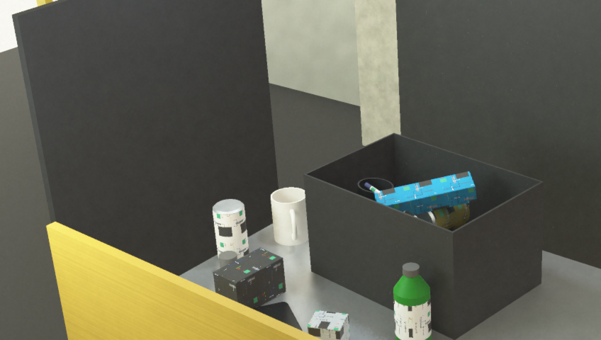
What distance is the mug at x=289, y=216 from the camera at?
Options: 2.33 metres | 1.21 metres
2.33 metres

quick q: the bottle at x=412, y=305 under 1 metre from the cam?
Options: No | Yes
No

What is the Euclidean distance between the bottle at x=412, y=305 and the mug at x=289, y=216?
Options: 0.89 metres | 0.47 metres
0.47 metres

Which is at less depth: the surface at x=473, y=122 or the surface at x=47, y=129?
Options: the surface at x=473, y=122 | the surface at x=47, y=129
the surface at x=47, y=129

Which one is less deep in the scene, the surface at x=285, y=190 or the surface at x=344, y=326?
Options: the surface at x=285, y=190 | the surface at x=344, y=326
the surface at x=344, y=326

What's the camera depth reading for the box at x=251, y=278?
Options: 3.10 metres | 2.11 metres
2.11 metres

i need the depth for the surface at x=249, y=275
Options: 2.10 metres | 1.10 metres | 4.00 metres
2.10 metres

